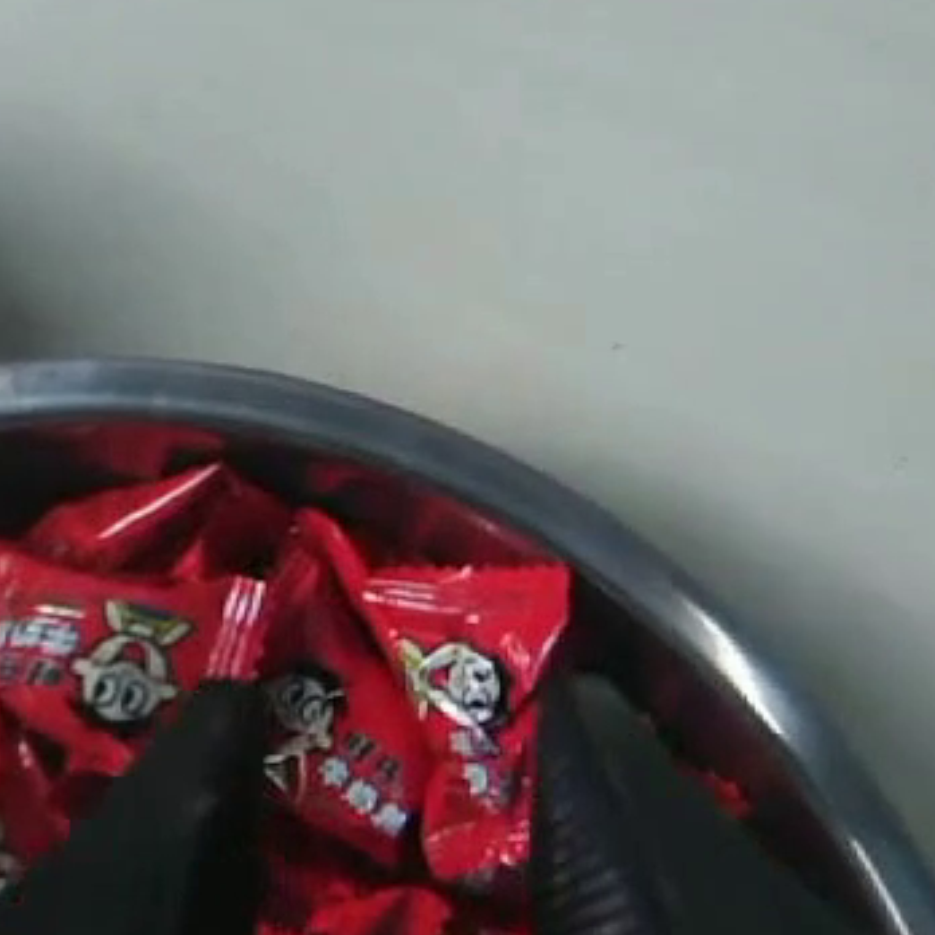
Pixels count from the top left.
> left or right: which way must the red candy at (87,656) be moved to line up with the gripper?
Right.
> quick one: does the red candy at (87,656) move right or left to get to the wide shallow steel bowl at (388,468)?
Right.
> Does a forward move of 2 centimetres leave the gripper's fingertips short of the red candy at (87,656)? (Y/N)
Y.
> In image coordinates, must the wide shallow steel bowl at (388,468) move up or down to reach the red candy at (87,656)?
Down.
